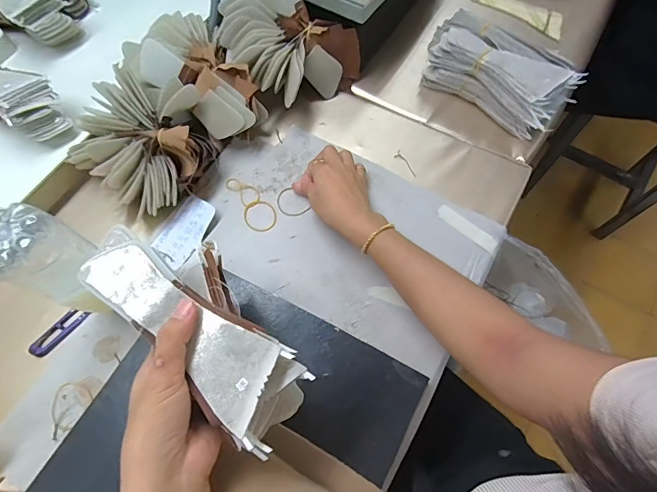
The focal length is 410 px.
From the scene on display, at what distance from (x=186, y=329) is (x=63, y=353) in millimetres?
302

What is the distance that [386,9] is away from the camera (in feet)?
2.217

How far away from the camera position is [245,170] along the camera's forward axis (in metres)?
0.571

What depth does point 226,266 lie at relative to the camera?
1.691ft

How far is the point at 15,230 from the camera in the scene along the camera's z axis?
32.5 cm

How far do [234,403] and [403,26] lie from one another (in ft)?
2.132

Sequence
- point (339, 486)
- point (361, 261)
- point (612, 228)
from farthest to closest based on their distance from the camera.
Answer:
point (612, 228)
point (361, 261)
point (339, 486)

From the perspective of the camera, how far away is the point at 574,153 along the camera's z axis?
4.034ft

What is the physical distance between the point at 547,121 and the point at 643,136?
104.9 centimetres

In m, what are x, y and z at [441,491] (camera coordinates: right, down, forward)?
(0.124, 0.269, 0.453)

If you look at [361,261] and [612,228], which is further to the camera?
[612,228]

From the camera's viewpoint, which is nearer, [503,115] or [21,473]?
[21,473]

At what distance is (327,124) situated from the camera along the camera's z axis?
23.77 inches

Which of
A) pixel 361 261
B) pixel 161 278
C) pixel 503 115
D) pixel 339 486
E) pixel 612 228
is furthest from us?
pixel 612 228

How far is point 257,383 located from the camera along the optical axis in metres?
0.284

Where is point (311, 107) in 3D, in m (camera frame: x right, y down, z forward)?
(-0.026, -0.205, 0.612)

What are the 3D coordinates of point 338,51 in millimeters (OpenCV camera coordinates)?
(15, -275, 585)

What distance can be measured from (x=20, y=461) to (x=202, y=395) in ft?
1.042

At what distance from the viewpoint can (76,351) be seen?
0.482m

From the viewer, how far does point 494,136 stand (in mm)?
596

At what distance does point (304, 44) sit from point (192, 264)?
371 mm

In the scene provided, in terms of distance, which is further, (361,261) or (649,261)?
(649,261)

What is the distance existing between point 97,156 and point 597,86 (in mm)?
961
